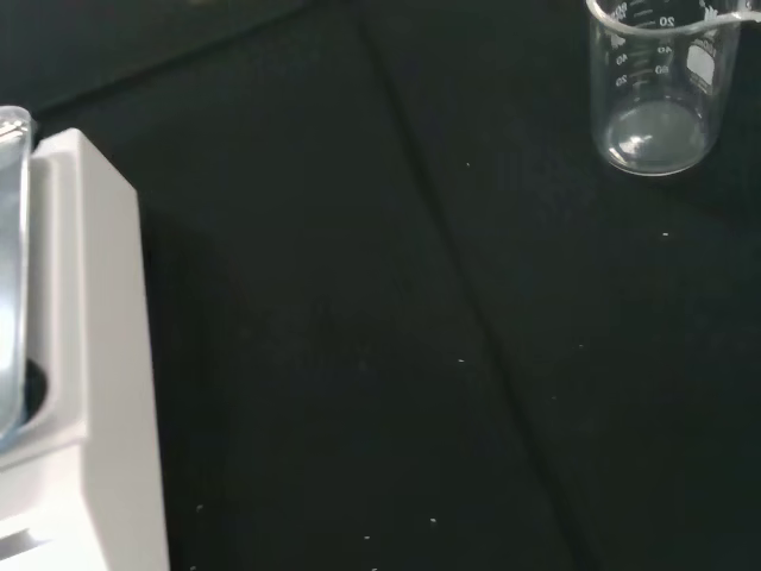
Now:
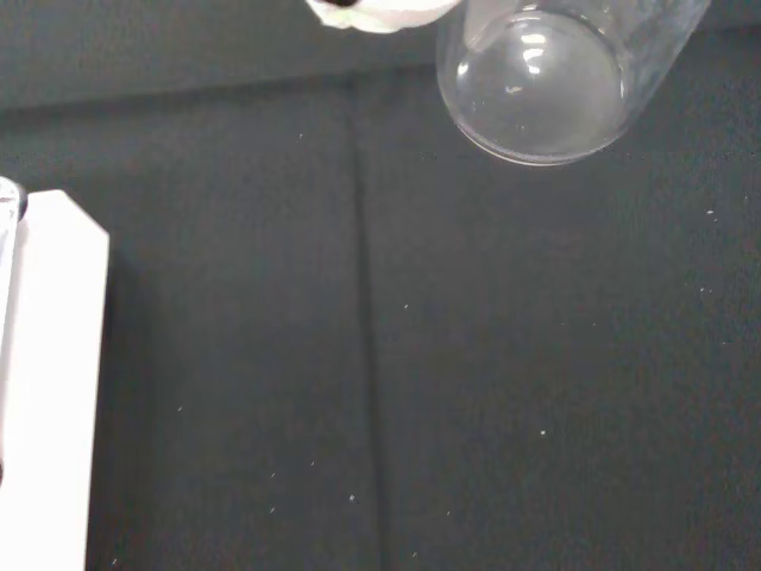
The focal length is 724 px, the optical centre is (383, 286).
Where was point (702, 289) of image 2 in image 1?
out of view
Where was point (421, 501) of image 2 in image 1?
[547, 343]
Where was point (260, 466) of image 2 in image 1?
[351, 361]
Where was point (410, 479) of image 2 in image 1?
[527, 326]
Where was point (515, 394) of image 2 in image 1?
[619, 209]
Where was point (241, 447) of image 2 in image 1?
[324, 349]
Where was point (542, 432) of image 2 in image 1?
[665, 235]
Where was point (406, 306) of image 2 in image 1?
[467, 165]
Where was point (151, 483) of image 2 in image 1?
[232, 412]
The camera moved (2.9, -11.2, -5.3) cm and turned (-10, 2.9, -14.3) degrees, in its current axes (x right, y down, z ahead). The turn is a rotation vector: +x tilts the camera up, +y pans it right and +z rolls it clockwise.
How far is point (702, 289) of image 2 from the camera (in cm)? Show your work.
Match in image 1: out of view, so can't triangulate
Estimated depth ≈ 36.0 cm
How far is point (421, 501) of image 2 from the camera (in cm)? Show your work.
Match in image 1: (547, 343)
Lens distortion: small
With the camera's turn undone = (547, 343) rotated by (10, -2.9, 14.3) degrees = (505, 251)
Parallax in y = 251 - 501 = -250 px
Pixels from centre = 251 - 286 = -35 px
Depth = (focal length * move down - pixels from centre * move ahead) / parallax = (724 * (-11.2) - (-35) * (-5.3)) / (-250) = (-8108.8 - 185.5) / (-250) = -8294.3 / (-250) = 33.2 cm
